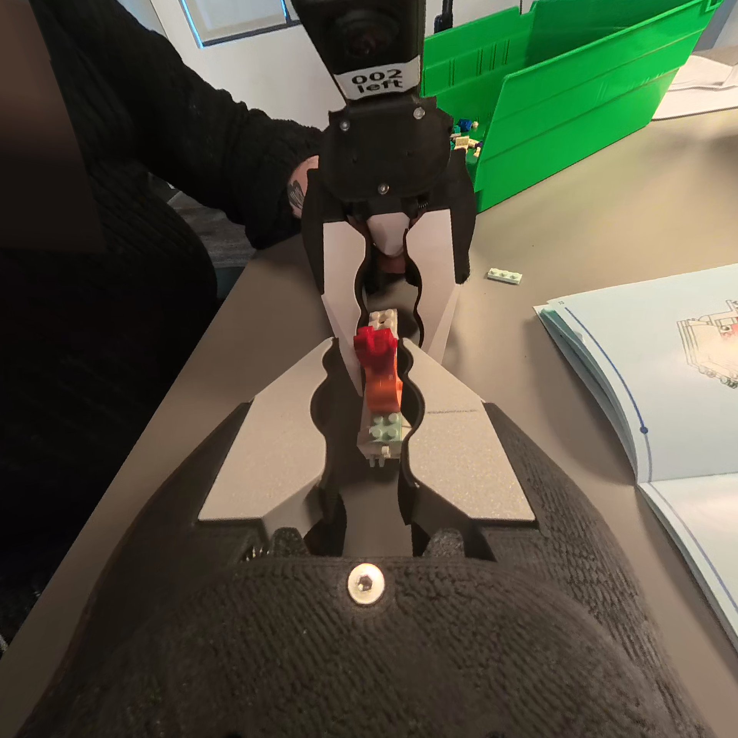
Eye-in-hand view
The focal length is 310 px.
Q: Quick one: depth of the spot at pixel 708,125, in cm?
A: approx. 34.0 centimeters
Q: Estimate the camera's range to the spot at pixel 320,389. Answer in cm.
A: approx. 10.1 centimeters
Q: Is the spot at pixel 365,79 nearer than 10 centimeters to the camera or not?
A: no
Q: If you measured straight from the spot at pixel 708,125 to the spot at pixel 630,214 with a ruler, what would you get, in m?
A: approx. 0.210 meters
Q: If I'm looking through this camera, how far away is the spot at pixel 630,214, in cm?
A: approx. 26.8 centimeters
